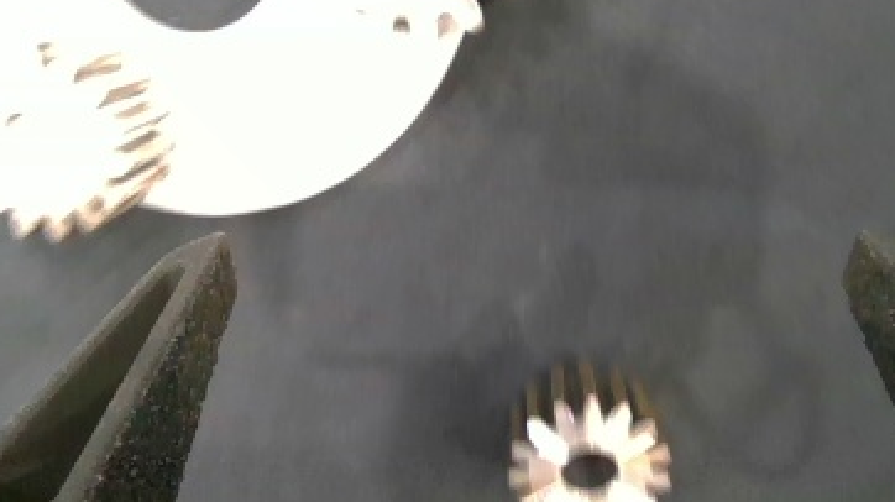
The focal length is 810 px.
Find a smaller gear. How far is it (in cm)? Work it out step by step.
Location: (589, 468)
Edges: (513, 455), (668, 455)
Apparent size = 668 - 513 = 155 px
Real size ≈ 4.0 cm
Distance = focal length × real size / apparent size = 810 × 4.0 / 155 = 20.9 cm
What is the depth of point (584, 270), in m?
0.216
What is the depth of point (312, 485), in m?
0.248
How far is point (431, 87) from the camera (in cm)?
19.6
